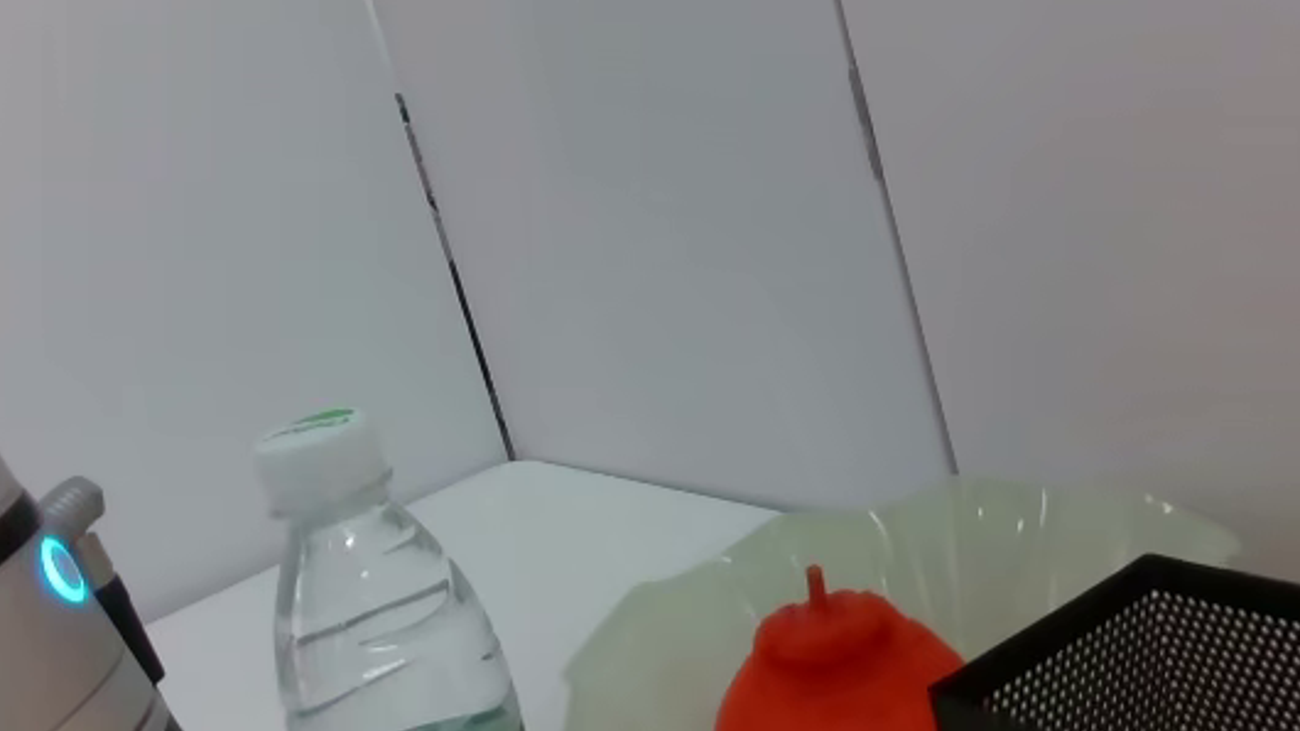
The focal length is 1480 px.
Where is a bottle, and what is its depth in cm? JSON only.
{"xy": [386, 692], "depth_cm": 38.6}
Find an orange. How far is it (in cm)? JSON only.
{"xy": [825, 702], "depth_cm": 43.1}
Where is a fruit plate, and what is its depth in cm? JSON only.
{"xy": [653, 658], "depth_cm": 51.4}
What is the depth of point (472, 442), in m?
0.970
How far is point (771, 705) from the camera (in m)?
0.438
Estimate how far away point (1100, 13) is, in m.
0.492
